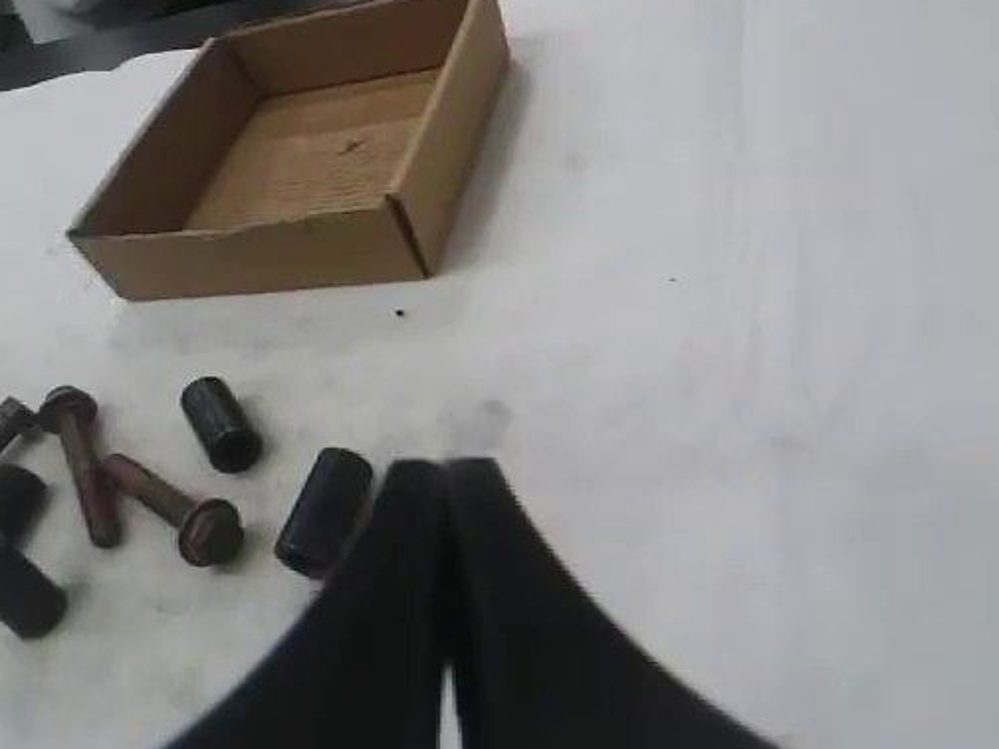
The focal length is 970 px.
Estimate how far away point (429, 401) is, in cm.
31.4
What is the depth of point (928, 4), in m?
0.39
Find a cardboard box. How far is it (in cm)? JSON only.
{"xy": [306, 161], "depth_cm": 44.7}
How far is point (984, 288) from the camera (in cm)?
27.8
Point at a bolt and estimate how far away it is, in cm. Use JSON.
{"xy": [68, 409], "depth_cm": 36.1}
